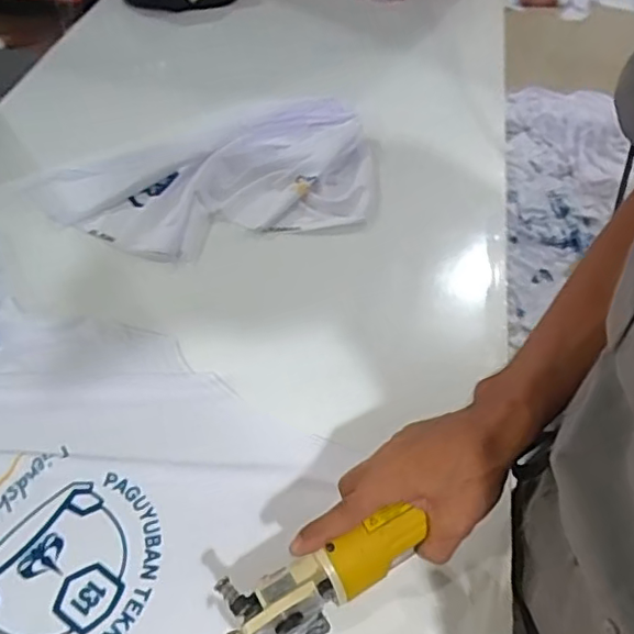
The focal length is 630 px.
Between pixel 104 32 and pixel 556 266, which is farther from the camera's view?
pixel 556 266

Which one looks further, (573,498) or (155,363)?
(155,363)

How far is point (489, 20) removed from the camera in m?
1.27

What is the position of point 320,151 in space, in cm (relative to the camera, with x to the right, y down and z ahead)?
(0.4, -23.1, 88.8)

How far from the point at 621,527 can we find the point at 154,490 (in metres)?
0.38

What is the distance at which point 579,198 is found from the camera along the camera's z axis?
2076mm

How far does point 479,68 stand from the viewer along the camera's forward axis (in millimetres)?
1288

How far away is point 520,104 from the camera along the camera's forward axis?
2351mm

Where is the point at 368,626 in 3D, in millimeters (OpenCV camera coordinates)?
(41, 246, 498)

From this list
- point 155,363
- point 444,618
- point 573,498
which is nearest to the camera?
point 573,498

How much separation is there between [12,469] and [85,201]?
0.41 meters

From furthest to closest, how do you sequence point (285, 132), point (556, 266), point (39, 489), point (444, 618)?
point (556, 266) > point (285, 132) > point (39, 489) > point (444, 618)

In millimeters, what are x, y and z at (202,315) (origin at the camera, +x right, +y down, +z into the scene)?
(-133, -1, 729)

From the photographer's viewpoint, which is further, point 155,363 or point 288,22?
point 288,22

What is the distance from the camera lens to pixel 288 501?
1.841 feet

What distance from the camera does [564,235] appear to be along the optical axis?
6.414 ft

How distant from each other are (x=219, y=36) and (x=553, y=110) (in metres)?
1.54

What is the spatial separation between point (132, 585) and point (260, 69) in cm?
108.4

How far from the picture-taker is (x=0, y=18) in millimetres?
1473

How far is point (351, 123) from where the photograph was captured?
3.038ft

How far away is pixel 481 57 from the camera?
1.28 metres

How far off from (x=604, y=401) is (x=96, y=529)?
1.370 ft

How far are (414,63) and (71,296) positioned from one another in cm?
84.9
